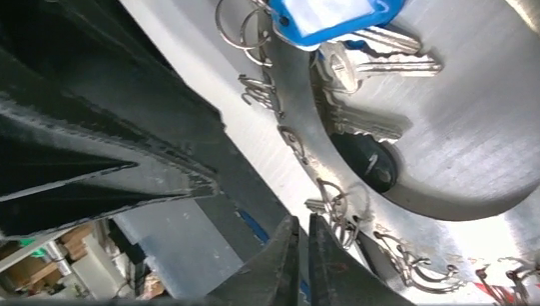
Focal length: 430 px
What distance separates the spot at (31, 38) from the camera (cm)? 15.8 centimeters.
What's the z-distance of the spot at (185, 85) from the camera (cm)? 17.8 centimeters.
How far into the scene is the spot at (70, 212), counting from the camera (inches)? 6.5 inches.
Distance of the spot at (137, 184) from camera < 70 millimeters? No.
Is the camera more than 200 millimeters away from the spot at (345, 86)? No.
